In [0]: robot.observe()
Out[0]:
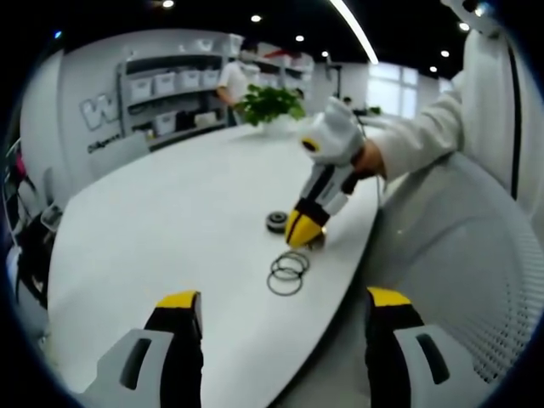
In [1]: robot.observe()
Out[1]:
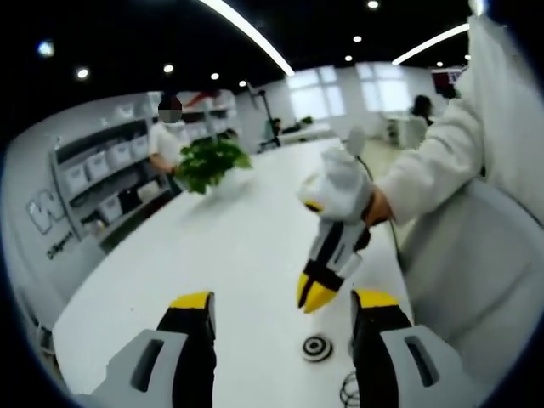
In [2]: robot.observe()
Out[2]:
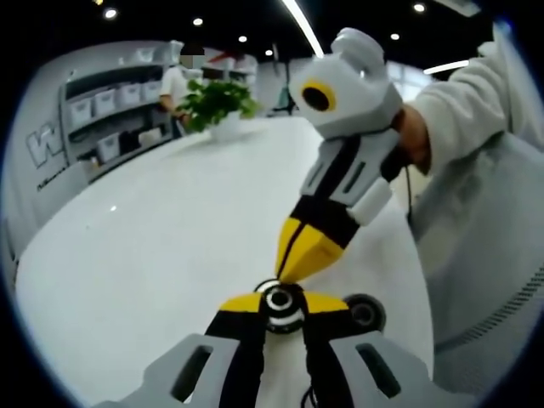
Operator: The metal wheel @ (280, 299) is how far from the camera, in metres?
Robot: About 0.121 meters.
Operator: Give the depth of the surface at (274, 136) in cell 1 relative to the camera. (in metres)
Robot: About 1.994 meters.
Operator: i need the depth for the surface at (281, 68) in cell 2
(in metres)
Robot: About 3.804 meters.
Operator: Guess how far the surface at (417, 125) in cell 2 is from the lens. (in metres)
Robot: About 0.109 meters.
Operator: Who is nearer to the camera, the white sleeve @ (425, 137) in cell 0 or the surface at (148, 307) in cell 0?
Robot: The surface at (148, 307) in cell 0.
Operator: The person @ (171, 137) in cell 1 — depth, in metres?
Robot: About 1.253 meters.
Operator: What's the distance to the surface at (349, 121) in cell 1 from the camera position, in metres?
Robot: About 4.292 meters.
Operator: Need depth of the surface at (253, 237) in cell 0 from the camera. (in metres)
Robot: About 0.289 meters.
